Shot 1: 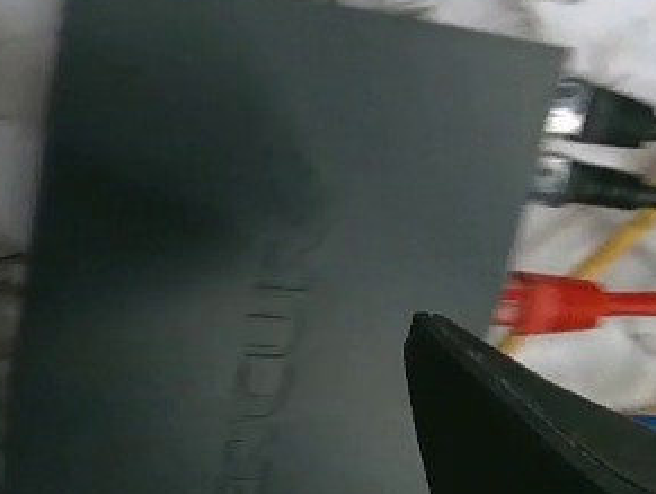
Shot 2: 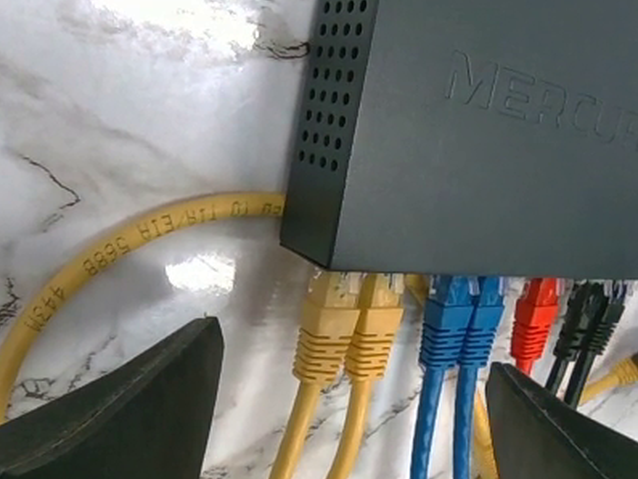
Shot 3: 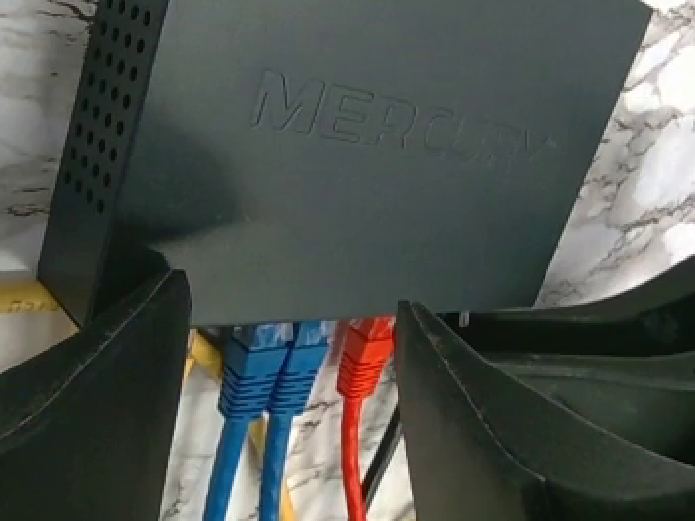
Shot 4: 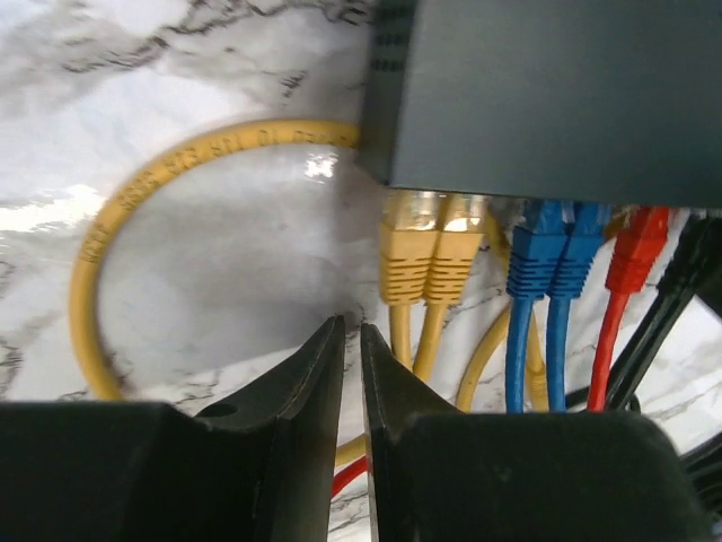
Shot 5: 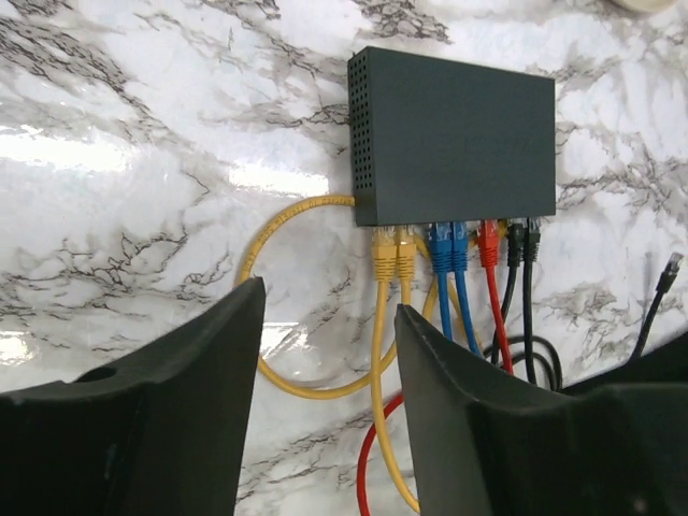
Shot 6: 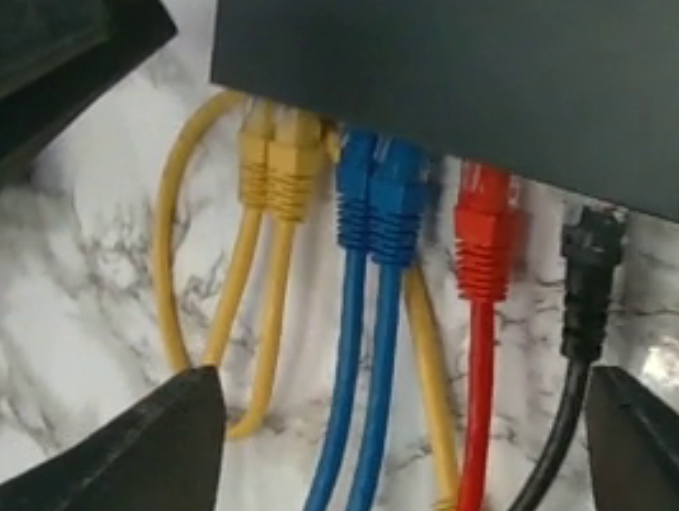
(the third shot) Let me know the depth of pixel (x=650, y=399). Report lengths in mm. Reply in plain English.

Roughly 238 millimeters from the viewpoint.

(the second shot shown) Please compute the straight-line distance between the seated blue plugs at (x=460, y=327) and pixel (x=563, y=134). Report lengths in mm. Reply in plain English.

Just about 64 millimeters.

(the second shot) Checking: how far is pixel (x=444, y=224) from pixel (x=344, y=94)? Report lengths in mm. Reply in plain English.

Roughly 43 millimeters in a straight line.

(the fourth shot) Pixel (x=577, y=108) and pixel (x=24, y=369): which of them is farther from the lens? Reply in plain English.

I think pixel (x=24, y=369).

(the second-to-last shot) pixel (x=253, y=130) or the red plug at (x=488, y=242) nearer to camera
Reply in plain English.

Closer: pixel (x=253, y=130)

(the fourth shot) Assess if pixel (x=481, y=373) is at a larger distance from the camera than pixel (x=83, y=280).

Yes.

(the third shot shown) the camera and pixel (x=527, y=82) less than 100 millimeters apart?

No.

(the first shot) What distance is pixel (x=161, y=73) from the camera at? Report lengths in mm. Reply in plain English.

Approximately 156 millimeters.

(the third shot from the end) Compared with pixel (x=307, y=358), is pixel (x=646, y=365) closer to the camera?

No.

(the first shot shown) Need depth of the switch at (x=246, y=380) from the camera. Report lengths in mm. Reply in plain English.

I'd say 181 millimeters.

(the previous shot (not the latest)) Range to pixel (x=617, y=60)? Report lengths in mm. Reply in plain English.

I'd estimate 373 millimeters.

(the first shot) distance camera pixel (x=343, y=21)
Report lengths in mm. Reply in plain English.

Close to 164 millimeters.

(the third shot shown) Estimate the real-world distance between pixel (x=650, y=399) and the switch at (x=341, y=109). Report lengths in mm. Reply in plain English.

Close to 139 millimeters.

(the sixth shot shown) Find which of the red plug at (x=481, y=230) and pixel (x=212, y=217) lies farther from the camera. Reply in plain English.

My answer is pixel (x=212, y=217).

